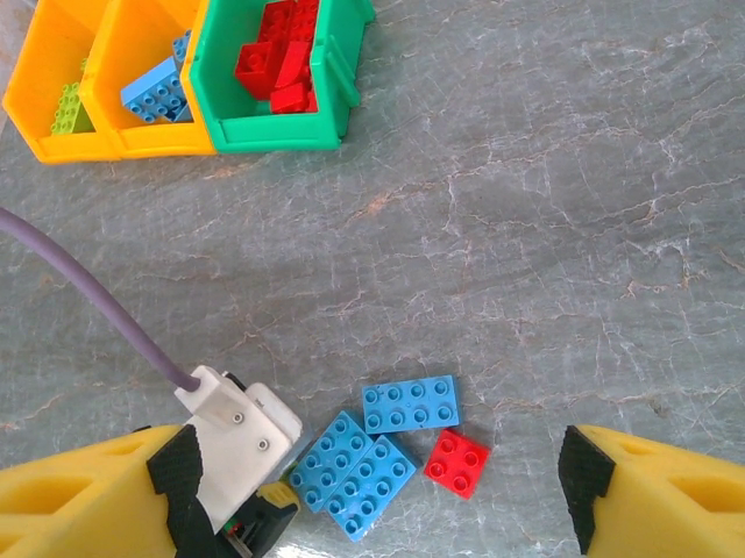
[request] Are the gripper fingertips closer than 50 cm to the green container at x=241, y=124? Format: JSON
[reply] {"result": true}
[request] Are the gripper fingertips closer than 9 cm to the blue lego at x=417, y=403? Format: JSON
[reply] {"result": false}
